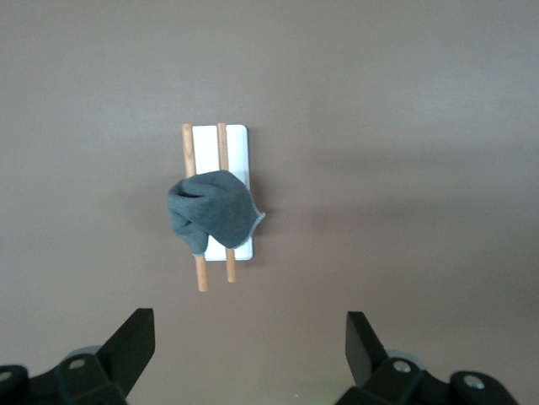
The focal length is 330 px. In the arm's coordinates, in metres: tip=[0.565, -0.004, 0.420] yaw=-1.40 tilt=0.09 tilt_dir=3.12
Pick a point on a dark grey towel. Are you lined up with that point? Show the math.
Dark grey towel: at (211, 212)
Spot straight below the gripper: (270, 200)
Error right in the image ≈ -0.071 m
Error up in the image ≈ 0.011 m (as if seen from straight overhead; perspective puts the point's pixel below the landing spot)
Image right, in the arm's axes = (cos(yaw), sin(yaw)) = (cos(-1.40), sin(-1.40)) = (0.170, -0.985)
Image up, in the arm's axes = (-sin(yaw), cos(yaw)) = (0.985, 0.170)
Move = error right · image right + error up · image up = -0.071 · (0.170, -0.985) + 0.011 · (0.985, 0.170) = (-0.001, 0.072) m
New position = tip + move = (0.565, -0.004) + (-0.001, 0.072) = (0.564, 0.068) m
Length of the move = √((-0.001)² + 0.072²) = 0.072 m
Lined up (within 0.02 m)? 0.072 ≥ 0.02, so no
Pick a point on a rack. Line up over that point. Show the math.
Rack: at (237, 139)
Spot straight below the gripper: (270, 200)
Error right in the image ≈ -0.052 m
Error up in the image ≈ 0.106 m
Image right, in the arm's axes = (cos(yaw), sin(yaw)) = (cos(-1.40), sin(-1.40)) = (0.170, -0.985)
Image up, in the arm's axes = (-sin(yaw), cos(yaw)) = (0.985, 0.170)
Move = error right · image right + error up · image up = -0.052 · (0.170, -0.985) + 0.106 · (0.985, 0.170) = (0.096, 0.069) m
New position = tip + move = (0.565, -0.004) + (0.096, 0.069) = (0.661, 0.065) m
Length of the move = √(0.096² + 0.069²) = 0.118 m
Lined up before the move (within 0.02 m)? 0.118 ≥ 0.02, so no
